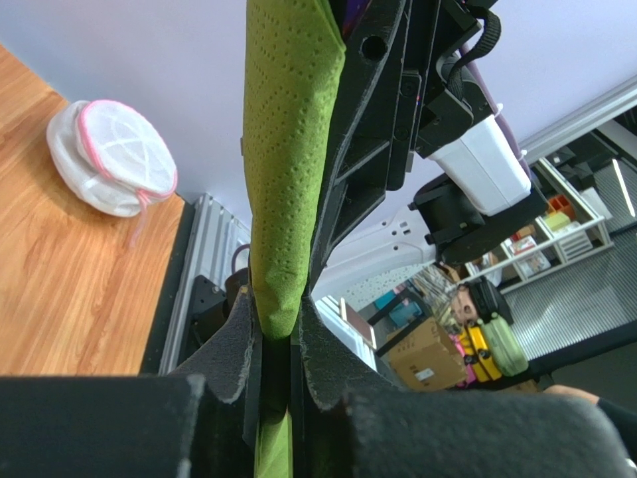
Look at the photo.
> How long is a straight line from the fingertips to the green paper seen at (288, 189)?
67 millimetres
